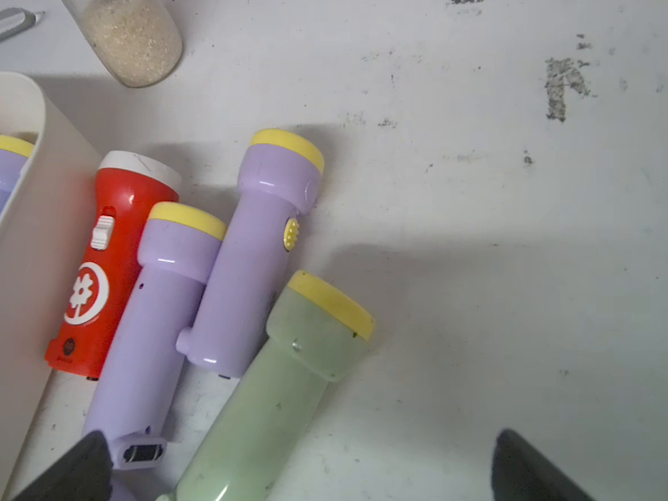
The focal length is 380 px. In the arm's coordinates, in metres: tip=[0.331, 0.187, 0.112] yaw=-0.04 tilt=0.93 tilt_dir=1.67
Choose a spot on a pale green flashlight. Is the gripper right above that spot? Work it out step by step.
Pale green flashlight: pixel (267, 414)
Spot straight below the gripper: (343, 443)
Gap right in the image ≈ -0.027 m
Gap up in the image ≈ 0.010 m
Image right, in the arm's axes = (cos(yaw), sin(yaw)) = (cos(-0.04), sin(-0.04)) = (0.999, -0.040)
Image up, in the arm's axes = (-sin(yaw), cos(yaw)) = (0.040, 0.999)
Move = gap right × image right + gap up × image up = -0.027 × (0.999, -0.040) + 0.010 × (0.040, 0.999) = (-0.027, 0.011) m
New position = tip + move = (0.331, 0.187) + (-0.027, 0.011) = (0.304, 0.198) m
Distance to move = √((-0.027)² + 0.011²) = 0.029 m
Lined up (within 0.02 m)? 0.029 ≥ 0.02, so no
